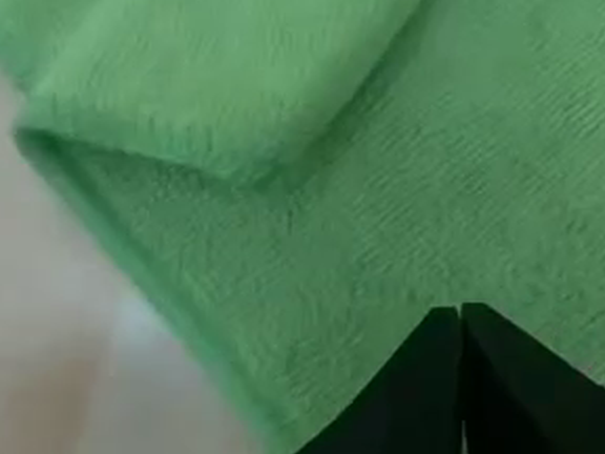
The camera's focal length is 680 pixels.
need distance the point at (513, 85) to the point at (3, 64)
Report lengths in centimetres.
My estimate is 9.5 centimetres.

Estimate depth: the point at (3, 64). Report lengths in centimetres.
I'd estimate 12.9 centimetres.

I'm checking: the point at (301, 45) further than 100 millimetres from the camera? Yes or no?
yes

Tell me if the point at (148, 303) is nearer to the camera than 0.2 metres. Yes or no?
yes

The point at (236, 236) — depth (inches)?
About 5.0 inches from the camera.

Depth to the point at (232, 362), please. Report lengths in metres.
It's roughly 0.125 metres from the lens.

